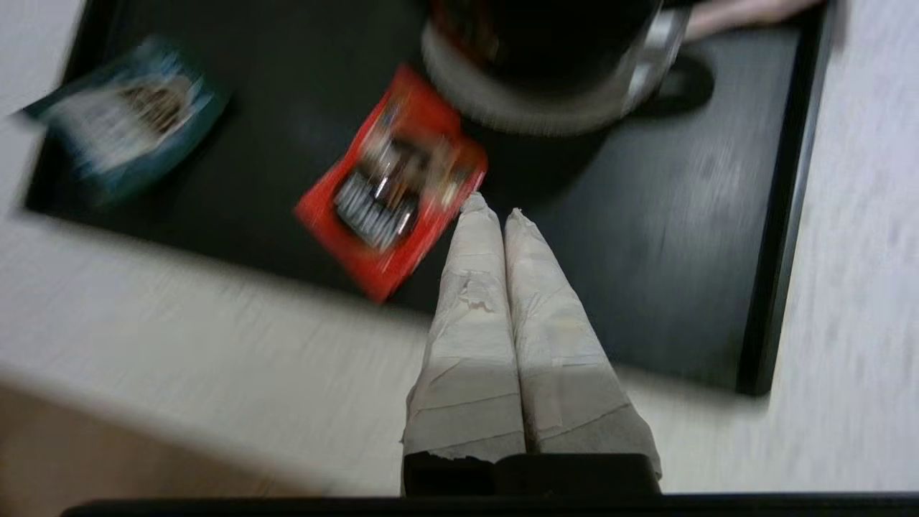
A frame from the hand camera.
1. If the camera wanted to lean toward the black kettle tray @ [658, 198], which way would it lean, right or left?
right
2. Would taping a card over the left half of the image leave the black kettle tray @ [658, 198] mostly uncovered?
yes
